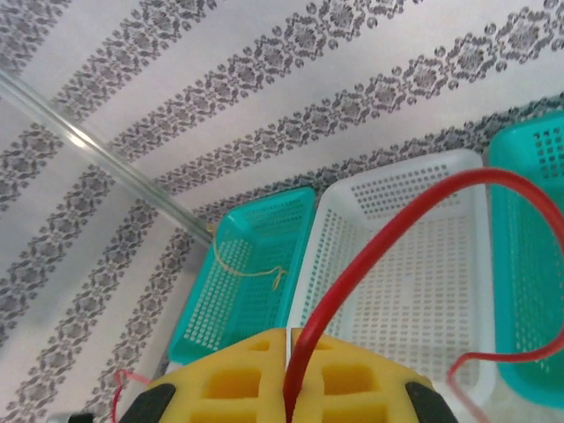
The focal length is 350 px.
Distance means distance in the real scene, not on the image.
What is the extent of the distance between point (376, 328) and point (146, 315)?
583mm

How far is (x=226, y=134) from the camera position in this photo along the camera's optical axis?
27.05 inches

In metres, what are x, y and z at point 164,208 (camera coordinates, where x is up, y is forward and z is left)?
(0.018, 0.922, 0.314)

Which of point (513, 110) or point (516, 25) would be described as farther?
point (513, 110)

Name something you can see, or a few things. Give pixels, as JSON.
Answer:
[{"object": "red cable", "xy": [352, 264]}]

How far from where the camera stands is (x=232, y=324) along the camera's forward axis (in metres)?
0.728

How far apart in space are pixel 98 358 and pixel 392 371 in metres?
0.849

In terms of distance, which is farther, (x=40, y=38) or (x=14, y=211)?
(x=14, y=211)

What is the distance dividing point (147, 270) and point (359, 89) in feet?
2.169

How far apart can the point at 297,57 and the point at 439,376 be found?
48.2 centimetres

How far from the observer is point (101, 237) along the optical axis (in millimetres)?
798

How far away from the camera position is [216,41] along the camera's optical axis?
0.531 meters

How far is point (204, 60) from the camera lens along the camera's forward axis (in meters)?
0.563

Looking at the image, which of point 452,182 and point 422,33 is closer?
point 452,182

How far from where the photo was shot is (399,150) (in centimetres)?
60.7

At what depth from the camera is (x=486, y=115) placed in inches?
20.06

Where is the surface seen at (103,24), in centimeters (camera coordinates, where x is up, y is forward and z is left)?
(30.8, 55.3, 28.8)

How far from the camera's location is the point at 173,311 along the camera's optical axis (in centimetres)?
90.7
